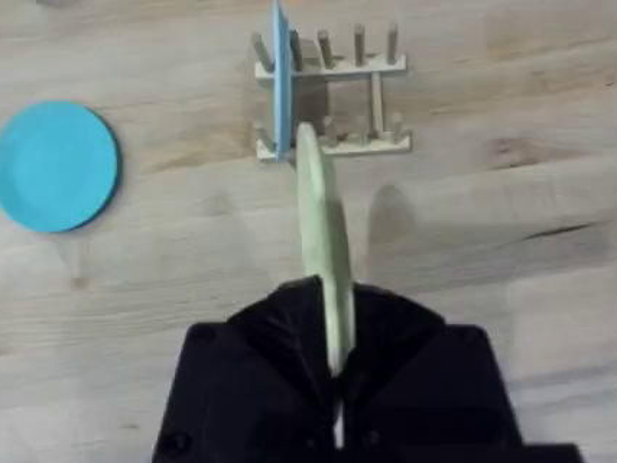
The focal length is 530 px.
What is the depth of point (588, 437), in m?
0.419
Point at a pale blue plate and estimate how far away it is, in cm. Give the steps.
Position in the image: (54, 152)
Edge pixels: (54, 102), (54, 230)
Span in the image = 230 - 102 = 128 px
True span ≈ 11.3 cm
Depth = focal length * true span / span in the image = 530 * 11.3 / 128 = 46.8 cm
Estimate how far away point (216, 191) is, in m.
0.453
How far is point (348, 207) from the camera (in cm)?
44.5
